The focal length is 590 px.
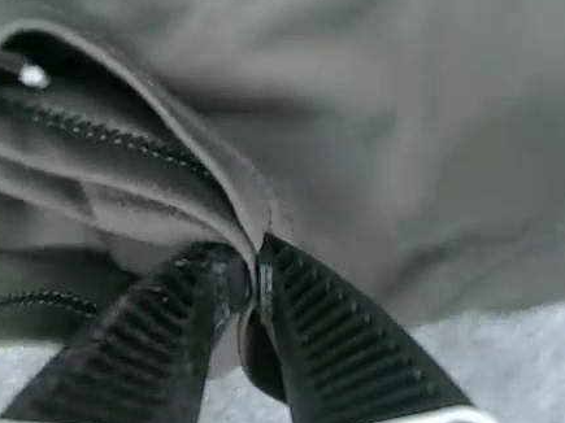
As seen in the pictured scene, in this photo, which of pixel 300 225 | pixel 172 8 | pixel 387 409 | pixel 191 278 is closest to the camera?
pixel 387 409

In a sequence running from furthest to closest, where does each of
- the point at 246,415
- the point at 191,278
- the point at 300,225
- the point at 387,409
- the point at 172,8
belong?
the point at 246,415 → the point at 300,225 → the point at 172,8 → the point at 191,278 → the point at 387,409

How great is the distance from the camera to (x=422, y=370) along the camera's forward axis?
92 millimetres

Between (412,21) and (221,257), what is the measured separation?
0.08 metres

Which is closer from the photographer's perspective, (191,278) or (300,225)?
(191,278)

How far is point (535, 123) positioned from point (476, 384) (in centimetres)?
10.6

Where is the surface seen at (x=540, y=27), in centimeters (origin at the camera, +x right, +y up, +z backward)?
(7.0, 5.0, -15.7)

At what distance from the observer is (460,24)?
0.15 metres

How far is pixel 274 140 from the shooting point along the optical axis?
161 mm

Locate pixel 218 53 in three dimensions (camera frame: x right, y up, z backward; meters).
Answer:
(-0.016, 0.040, -0.146)

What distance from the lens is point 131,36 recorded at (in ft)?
0.47

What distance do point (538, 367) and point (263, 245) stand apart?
0.485 feet

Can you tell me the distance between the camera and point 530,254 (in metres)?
0.19

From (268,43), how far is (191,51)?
0.02 meters

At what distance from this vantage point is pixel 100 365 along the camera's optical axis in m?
0.09

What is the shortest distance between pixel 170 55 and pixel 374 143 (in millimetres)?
61

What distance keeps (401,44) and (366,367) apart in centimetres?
9.3

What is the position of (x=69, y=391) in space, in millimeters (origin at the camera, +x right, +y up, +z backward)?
(-30, -25, -85)

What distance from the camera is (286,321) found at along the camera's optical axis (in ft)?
0.35

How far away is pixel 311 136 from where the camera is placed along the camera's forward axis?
0.529ft

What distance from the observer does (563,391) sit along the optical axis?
9.20 inches

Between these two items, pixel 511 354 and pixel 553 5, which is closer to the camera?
pixel 553 5

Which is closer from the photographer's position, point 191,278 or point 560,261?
point 191,278
